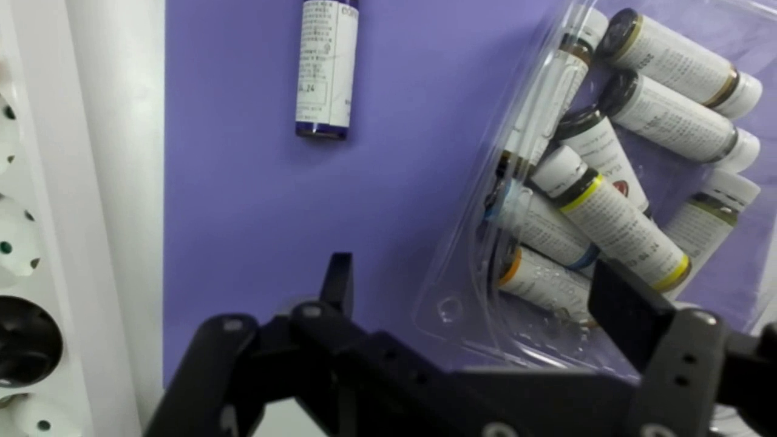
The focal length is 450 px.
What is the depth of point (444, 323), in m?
0.237
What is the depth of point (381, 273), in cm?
22.8
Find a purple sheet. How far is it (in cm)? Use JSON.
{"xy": [279, 199], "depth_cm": 21.6}
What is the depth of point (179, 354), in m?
0.225
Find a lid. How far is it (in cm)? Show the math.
Pixel: (740, 158)
Edge pixels: (728, 171), (752, 134)
Size in the image = √((752 − 728)² + (171 − 134)²) = 44 px
Actual size ≈ 2.1 cm
Distance from the camera = focal length × actual size / size in the image = 450 × 2.1 / 44 = 21.5 cm
